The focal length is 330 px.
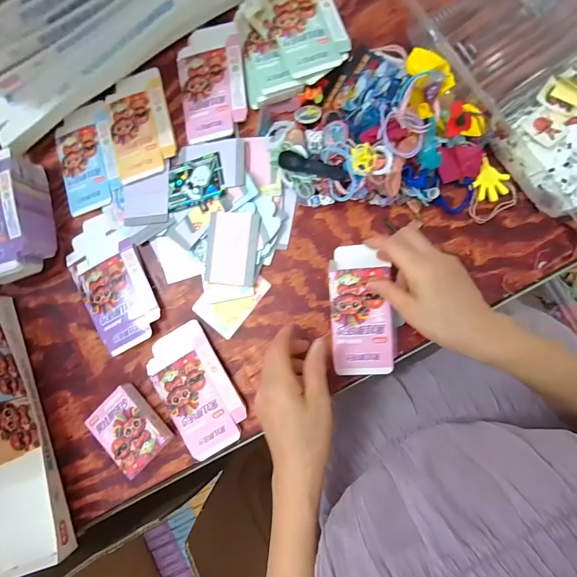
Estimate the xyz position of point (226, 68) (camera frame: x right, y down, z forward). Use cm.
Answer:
(-8.1, -28.5, 42.3)

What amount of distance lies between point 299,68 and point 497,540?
459 mm

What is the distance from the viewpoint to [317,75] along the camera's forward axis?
39.3 cm

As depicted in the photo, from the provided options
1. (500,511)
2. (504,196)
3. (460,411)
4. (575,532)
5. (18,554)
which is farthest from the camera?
(18,554)

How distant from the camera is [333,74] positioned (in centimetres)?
39.8

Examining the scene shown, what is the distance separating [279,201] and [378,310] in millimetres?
179

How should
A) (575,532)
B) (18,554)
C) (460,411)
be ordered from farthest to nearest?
(18,554), (460,411), (575,532)

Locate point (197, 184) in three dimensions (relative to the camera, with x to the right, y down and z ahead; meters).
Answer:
(-0.117, -0.133, 0.418)

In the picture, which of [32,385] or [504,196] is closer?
[504,196]

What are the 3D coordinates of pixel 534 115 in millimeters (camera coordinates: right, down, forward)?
(262, -184, 348)

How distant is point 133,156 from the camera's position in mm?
434

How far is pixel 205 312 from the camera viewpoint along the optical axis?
0.415 meters

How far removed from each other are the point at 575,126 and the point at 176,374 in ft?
1.705

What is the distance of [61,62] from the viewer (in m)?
0.420

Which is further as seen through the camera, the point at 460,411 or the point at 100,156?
the point at 100,156

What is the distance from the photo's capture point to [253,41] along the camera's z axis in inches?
15.99

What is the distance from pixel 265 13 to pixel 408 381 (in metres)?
0.482

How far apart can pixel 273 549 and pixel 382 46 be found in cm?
55.9

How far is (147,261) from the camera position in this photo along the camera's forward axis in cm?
43.1

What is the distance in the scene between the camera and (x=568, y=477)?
17.8 cm

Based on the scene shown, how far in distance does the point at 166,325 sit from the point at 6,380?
198 millimetres

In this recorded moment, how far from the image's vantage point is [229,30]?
42.7cm

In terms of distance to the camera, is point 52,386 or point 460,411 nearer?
point 460,411
